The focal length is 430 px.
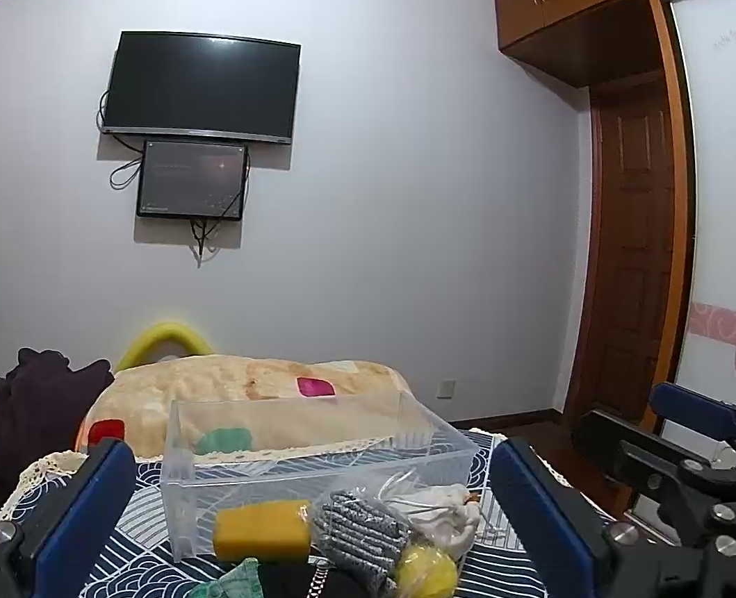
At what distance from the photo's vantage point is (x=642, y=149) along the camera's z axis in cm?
183.8

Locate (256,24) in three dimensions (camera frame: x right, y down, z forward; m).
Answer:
(-0.424, -1.152, 1.469)

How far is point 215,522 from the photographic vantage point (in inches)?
9.49

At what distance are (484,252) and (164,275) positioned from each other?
4.775 feet

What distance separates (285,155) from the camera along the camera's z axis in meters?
1.61

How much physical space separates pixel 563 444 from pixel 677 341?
1158mm

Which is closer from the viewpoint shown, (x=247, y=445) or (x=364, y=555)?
(x=364, y=555)

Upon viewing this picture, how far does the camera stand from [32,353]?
0.72 meters

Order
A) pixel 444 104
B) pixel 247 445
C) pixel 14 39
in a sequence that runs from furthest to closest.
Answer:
pixel 444 104 → pixel 14 39 → pixel 247 445

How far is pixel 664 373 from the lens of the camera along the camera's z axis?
116.3 centimetres

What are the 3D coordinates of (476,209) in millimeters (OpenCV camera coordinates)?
(529, -432, 1993)

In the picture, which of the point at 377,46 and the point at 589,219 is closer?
the point at 377,46

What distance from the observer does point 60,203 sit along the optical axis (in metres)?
1.28

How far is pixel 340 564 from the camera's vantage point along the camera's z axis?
0.758ft

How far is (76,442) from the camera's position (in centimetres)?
59.7

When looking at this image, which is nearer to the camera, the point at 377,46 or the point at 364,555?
the point at 364,555

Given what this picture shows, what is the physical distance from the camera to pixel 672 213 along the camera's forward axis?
1.69 meters

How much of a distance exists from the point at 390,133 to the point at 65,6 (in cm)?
154.8

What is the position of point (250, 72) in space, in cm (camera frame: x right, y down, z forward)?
(-42.4, -87.9, 143.5)

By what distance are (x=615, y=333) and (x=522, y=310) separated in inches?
21.86

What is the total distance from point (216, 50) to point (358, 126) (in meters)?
0.67

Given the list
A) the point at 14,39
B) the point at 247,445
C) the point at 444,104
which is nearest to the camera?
the point at 247,445

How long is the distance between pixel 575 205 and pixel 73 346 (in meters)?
2.65
